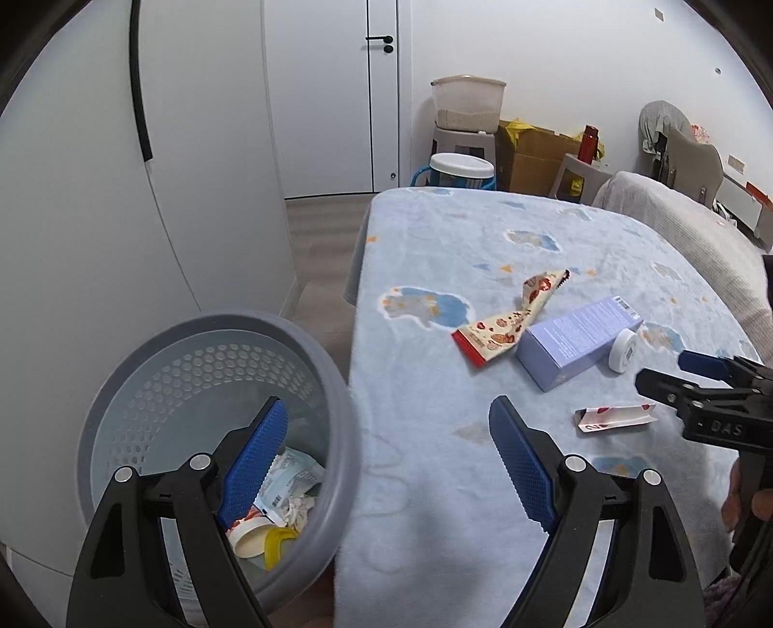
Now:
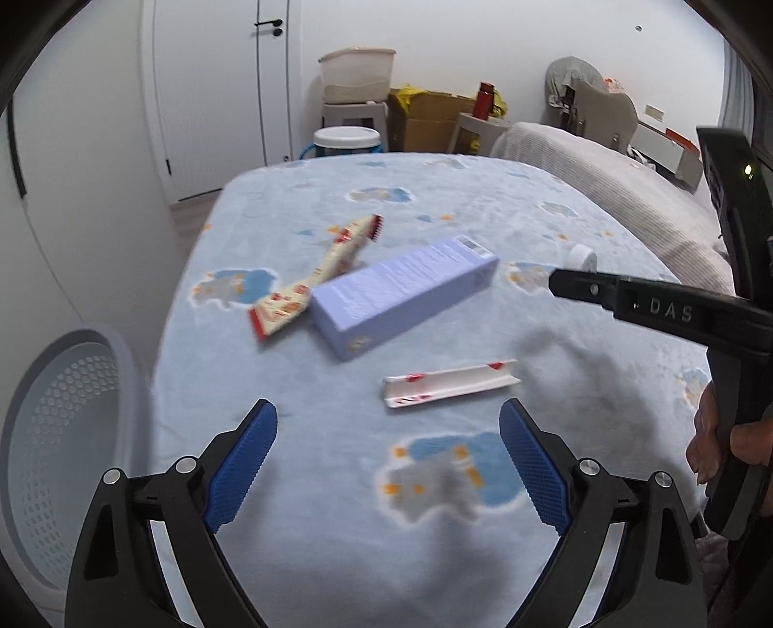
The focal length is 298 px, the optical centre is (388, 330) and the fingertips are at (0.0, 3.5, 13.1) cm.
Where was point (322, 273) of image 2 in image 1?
[531, 313]
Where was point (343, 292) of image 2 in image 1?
[553, 334]
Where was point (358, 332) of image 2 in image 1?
[565, 370]
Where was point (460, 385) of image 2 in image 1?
[623, 419]
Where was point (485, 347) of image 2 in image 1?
[633, 391]
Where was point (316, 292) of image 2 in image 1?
[532, 331]
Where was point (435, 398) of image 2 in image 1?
[608, 427]
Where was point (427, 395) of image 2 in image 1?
[604, 425]
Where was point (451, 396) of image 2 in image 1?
[617, 427]
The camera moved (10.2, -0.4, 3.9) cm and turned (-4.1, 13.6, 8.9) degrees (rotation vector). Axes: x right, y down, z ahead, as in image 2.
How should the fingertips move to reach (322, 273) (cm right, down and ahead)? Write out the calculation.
Same point in image 1: (531, 313)
Lens distortion: too large to triangulate
Estimated depth ≈ 19.9 cm
Right of the camera = (x - centre x) × depth / focal length = (322 - 388) × 19.9 / 298 = -4.4 cm
Down from the camera = (y - centre y) × depth / focal length = (273 - 330) × 19.9 / 298 = -3.8 cm
Offset = (right, down, depth) - fingertips = (-4.4, -3.8, 19.9) - (0.0, 3.5, 13.1) = (-4.4, -7.3, 6.8) cm
If I closed now, would that point be between the fingertips? no
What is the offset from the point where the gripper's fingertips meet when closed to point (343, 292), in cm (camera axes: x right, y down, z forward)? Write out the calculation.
Same point in image 1: (553, 334)
Lens distortion: too large to triangulate
Estimated depth ≈ 18.9 cm
Right of the camera = (x - centre x) × depth / focal length = (343 - 388) × 18.9 / 298 = -2.9 cm
Down from the camera = (y - centre y) × depth / focal length = (292 - 330) × 18.9 / 298 = -2.4 cm
Offset = (right, down, depth) - fingertips = (-2.9, -2.4, 18.9) - (0.0, 3.5, 13.1) = (-2.9, -5.9, 5.8) cm
If I closed now, would that point be between the fingertips? no
